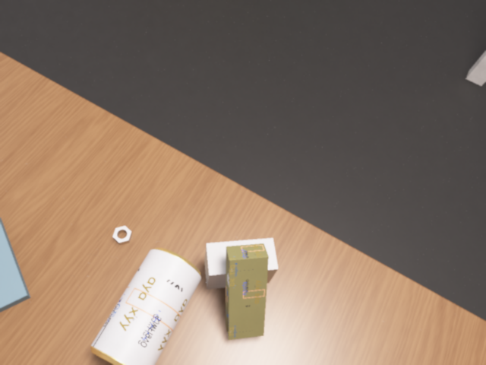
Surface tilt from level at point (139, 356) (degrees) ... 35
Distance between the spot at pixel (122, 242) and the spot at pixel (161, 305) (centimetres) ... 11.6
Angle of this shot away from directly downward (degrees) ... 29
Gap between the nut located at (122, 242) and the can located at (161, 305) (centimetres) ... 4.0
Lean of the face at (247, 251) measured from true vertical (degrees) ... 55
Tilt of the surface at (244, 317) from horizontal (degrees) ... 55
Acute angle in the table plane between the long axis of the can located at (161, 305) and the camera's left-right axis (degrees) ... 65
